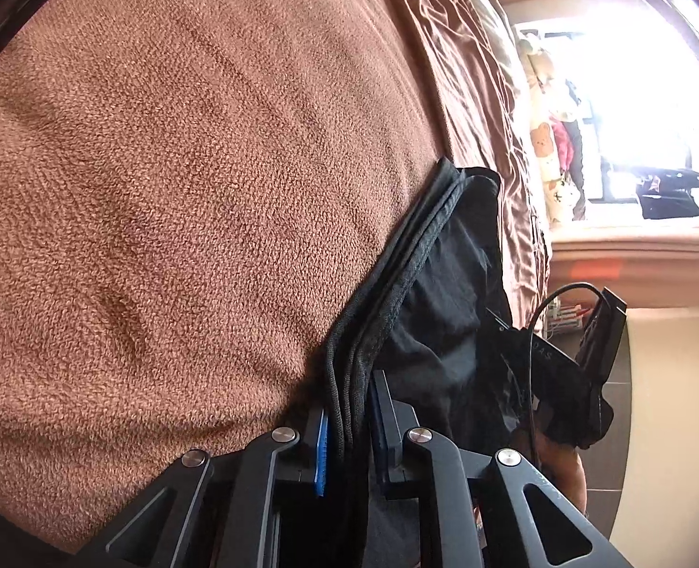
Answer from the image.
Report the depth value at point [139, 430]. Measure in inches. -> It's about 2 inches away.
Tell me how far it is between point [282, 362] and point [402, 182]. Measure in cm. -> Close to 11 centimeters.
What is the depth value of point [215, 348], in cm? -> 7 centimeters or so.
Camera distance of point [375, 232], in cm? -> Approximately 13 centimeters.
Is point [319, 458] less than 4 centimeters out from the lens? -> Nope.
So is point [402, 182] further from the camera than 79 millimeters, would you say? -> Yep.
